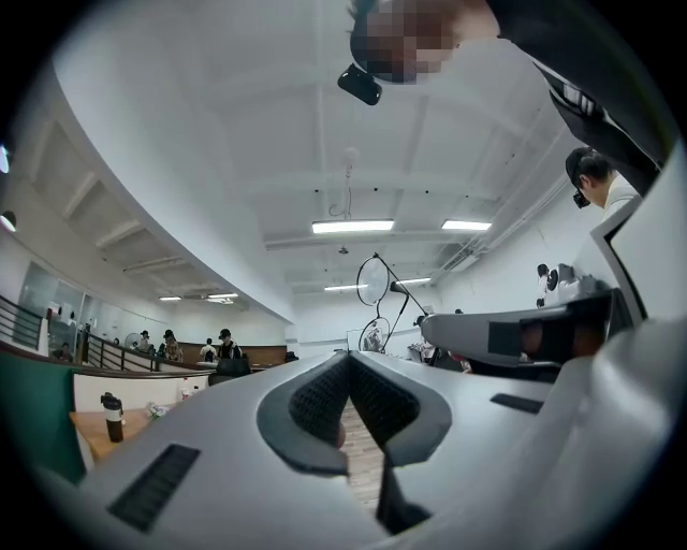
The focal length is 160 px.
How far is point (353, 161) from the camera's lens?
56.18 inches

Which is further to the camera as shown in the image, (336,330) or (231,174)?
(336,330)

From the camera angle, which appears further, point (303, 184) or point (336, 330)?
point (336, 330)

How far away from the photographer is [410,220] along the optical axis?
3.310 m

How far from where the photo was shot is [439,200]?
2.846 m

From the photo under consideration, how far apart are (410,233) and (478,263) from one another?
8.343 feet

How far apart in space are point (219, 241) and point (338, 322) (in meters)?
4.285

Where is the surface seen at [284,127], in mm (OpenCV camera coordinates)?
(-748, -1868, 1579)

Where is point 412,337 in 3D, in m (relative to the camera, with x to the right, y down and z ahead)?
(2.364, 2.214, 5.071)

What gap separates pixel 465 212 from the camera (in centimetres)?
314.5

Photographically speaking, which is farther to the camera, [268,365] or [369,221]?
[268,365]

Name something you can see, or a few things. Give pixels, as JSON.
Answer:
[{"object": "glasses", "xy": [375, 283]}]

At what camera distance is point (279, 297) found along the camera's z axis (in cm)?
391.9

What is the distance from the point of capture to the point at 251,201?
242.0 centimetres

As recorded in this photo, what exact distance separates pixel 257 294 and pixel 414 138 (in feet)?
11.863

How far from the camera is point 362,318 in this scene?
17.395ft

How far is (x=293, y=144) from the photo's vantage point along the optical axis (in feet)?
5.900

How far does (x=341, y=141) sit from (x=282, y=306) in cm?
385.9
